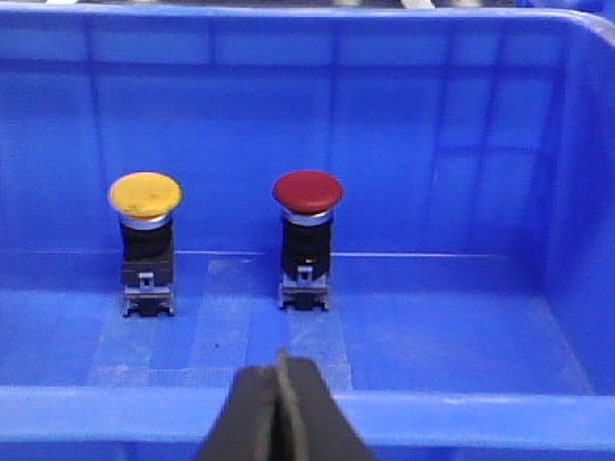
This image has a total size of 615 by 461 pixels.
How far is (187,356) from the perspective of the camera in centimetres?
40.7

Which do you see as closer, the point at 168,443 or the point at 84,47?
the point at 168,443

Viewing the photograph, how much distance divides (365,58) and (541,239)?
0.15 metres

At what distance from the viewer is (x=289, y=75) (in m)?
0.42

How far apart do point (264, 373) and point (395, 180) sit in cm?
35.7

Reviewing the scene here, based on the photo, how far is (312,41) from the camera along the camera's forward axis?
413 millimetres

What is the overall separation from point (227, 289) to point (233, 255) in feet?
0.10

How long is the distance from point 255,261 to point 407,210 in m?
0.10

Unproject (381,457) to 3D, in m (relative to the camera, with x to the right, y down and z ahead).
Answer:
(0.017, 0.053, 0.181)

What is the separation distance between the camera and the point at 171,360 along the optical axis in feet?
1.32

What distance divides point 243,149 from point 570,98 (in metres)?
0.18

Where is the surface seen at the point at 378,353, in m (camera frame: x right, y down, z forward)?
(0.037, 0.065, 0.409)

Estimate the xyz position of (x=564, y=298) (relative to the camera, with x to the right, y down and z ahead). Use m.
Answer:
(0.140, 0.037, 0.424)

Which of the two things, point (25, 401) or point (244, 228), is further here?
point (244, 228)

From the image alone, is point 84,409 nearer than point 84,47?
Yes

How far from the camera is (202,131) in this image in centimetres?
43.7

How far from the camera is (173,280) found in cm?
42.0

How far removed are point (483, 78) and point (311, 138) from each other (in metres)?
0.10

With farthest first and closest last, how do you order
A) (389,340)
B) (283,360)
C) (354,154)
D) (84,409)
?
1. (354,154)
2. (389,340)
3. (84,409)
4. (283,360)

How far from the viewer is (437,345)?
0.41m

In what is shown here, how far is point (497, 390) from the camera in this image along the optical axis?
385 mm

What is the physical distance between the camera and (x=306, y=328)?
426mm

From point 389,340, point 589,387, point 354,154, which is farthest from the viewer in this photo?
point 354,154
